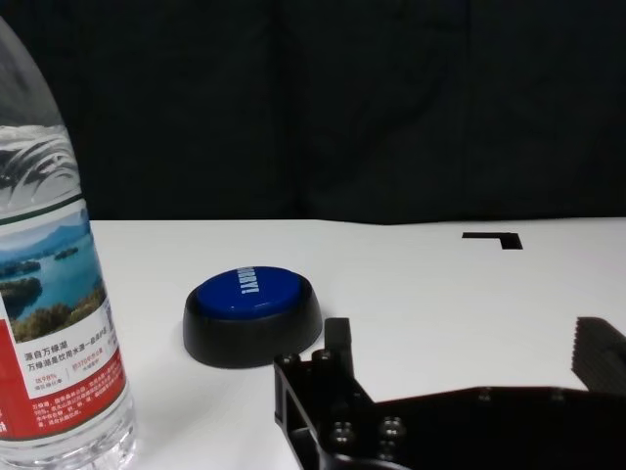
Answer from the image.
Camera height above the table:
18.0 cm
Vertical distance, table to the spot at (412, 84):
13.0 cm
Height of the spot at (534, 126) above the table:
8.9 cm
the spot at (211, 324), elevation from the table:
2.6 cm
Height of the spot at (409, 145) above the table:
7.6 cm
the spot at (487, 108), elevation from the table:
10.5 cm
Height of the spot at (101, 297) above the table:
8.2 cm
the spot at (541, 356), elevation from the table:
0.0 cm
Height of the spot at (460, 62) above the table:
14.5 cm
